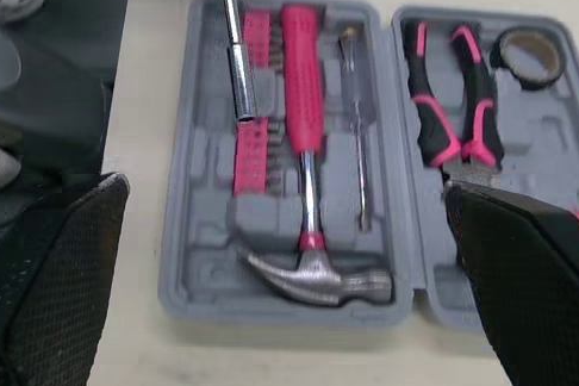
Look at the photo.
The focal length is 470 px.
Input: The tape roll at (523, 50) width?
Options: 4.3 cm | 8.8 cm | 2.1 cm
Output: 4.3 cm
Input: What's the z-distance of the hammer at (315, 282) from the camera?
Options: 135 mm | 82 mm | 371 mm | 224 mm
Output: 224 mm
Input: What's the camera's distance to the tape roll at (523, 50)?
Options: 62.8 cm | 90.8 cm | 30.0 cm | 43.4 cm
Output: 30.0 cm
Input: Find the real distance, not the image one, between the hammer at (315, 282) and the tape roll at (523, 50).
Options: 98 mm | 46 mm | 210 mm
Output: 210 mm
